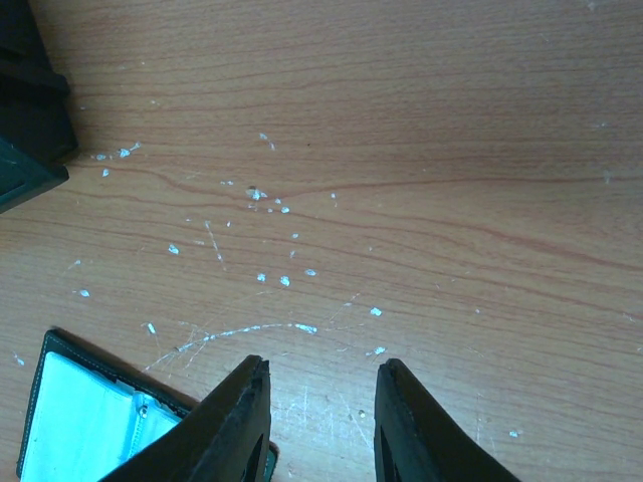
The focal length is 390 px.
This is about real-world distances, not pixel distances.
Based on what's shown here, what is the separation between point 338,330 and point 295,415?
0.05m

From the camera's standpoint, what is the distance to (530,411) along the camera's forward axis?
16.0 cm

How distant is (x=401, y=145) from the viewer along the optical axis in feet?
0.55

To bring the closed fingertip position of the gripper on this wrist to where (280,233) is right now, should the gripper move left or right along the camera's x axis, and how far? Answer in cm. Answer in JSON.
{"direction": "left", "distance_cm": 2.1}

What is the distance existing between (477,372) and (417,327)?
0.03 m

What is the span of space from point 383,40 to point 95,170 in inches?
6.53

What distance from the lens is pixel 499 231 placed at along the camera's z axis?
159mm

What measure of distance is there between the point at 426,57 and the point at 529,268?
96mm

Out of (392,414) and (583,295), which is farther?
(583,295)

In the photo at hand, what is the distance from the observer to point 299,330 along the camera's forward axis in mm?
188

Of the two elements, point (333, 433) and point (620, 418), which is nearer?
point (620, 418)

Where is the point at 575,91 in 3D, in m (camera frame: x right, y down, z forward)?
(0.096, -0.056, 0.147)

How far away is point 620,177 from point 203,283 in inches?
7.36

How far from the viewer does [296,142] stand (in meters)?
0.18

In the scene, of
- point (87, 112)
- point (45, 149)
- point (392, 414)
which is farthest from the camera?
point (87, 112)

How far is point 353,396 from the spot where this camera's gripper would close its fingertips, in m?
0.10

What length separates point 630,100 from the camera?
5.61 inches

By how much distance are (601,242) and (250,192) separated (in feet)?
0.49

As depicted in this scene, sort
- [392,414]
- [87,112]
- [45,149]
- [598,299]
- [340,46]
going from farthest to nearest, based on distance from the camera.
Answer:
[87,112] > [45,149] > [340,46] > [598,299] > [392,414]

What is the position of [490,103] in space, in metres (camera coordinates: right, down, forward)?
(0.068, -0.054, 0.156)

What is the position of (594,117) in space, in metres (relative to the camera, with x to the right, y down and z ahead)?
(0.103, -0.046, 0.146)

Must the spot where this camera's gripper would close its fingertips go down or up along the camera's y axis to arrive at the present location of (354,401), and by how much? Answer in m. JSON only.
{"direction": "down", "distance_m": 0.043}

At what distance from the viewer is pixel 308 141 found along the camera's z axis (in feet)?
0.59

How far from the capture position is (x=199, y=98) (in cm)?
19.4

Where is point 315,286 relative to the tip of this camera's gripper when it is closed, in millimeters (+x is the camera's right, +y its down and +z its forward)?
(-4, -10, 88)

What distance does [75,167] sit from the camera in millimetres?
220

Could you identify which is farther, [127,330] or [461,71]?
[127,330]
